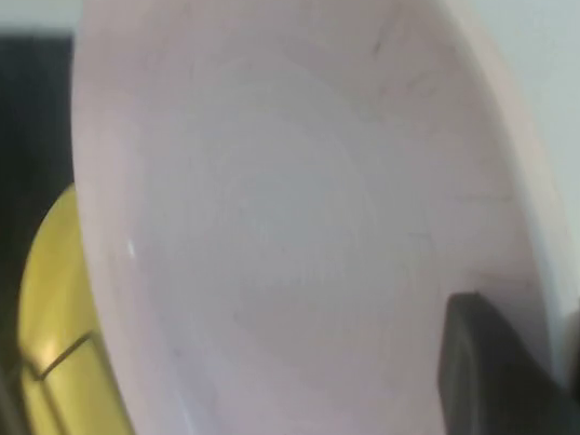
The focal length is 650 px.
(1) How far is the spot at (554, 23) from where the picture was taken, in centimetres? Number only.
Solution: 32
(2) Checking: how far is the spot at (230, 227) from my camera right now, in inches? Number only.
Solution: 8
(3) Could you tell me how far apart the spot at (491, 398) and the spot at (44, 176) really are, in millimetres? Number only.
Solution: 409
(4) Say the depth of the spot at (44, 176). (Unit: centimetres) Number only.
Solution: 44
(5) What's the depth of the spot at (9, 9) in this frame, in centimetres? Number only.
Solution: 50
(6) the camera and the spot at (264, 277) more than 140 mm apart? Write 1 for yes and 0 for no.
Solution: 1
